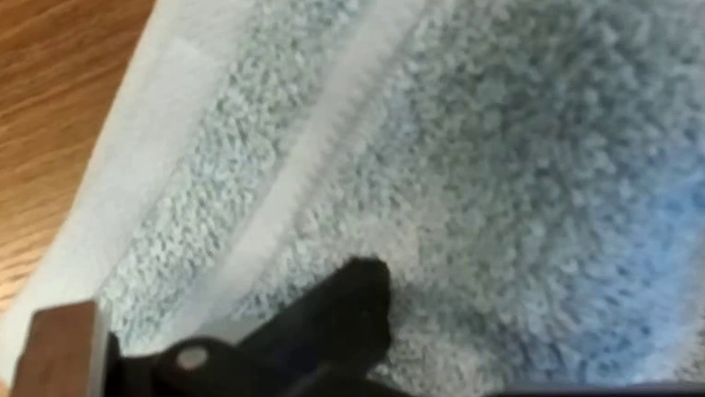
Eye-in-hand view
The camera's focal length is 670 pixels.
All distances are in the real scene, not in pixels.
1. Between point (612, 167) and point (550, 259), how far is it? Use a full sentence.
Point (612, 167) lies at a distance from point (550, 259) of about 2.2 centimeters.
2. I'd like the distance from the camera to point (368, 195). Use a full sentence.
In camera coordinates, point (368, 195) has a depth of 13.8 centimeters.
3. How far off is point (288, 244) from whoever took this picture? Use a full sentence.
Relative to the camera, point (288, 244) sits at a depth of 14.5 centimeters.
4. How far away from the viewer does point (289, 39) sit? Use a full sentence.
From the viewpoint of this photo, point (289, 39) is 12.9 centimeters away.
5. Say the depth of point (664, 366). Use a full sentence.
The distance between the lens and point (664, 366) is 13.6 centimeters.
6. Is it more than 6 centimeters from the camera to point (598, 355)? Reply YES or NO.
YES.
